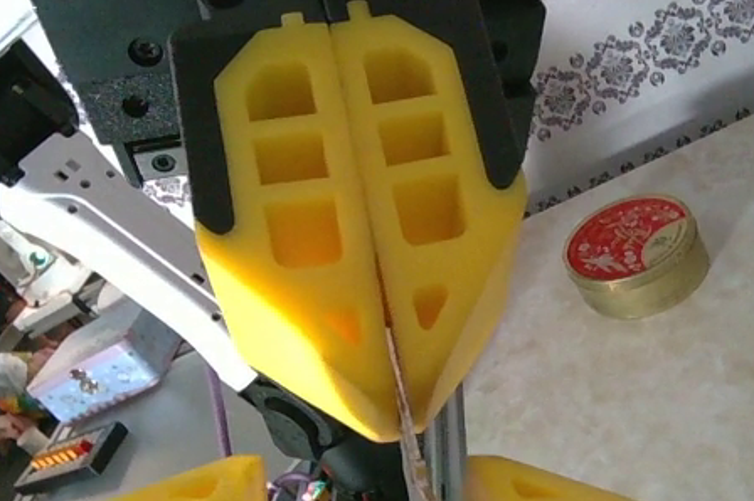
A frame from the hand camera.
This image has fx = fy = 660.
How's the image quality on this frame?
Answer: It's bright enough to see the scene, but a bit soft and lacking fine detail.
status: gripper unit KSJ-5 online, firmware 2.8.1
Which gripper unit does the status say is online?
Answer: The status says gripper unit KSJ-5 is online.
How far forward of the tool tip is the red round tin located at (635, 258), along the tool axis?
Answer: Approx. 13.8 in.
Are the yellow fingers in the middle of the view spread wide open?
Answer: No, they're nearly closed.
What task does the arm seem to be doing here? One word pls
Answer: Gripping
